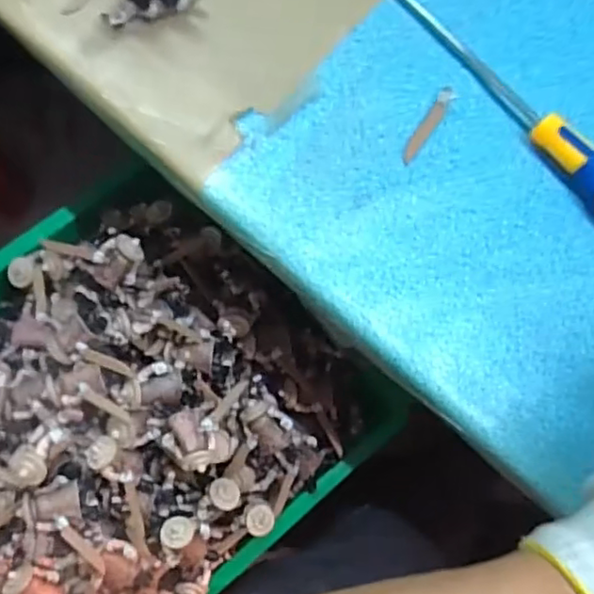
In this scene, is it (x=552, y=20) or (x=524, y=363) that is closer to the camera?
(x=524, y=363)

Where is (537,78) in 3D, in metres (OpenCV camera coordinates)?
(0.160, -0.145, 0.446)

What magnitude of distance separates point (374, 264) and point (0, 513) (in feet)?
1.131

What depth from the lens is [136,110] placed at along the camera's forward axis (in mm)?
407

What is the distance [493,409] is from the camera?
397 mm

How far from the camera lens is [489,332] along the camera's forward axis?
0.406m

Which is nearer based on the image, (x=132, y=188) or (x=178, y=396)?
(x=178, y=396)

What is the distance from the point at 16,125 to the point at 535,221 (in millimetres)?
913

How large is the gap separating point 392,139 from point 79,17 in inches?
8.69

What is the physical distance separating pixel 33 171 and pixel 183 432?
838 millimetres

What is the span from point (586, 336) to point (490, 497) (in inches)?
8.45

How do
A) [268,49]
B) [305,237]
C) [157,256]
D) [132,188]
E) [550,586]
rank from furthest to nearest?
1. [132,188]
2. [157,256]
3. [268,49]
4. [305,237]
5. [550,586]

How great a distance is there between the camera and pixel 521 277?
418mm

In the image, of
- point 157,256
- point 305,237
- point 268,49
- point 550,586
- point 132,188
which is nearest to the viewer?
point 550,586

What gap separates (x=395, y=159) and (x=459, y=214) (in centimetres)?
5.6

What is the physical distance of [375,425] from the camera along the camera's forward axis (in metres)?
0.599

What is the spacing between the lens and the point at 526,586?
29.1 cm

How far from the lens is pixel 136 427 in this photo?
47.6 centimetres

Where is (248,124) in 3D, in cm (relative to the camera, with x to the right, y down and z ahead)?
(-3.3, -11.1, 41.3)

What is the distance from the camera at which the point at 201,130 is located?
1.344ft

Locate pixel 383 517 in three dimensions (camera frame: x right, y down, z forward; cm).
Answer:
(8.6, 21.9, 59.5)

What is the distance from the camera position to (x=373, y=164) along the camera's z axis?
422 millimetres

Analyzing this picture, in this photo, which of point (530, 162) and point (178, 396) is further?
point (178, 396)
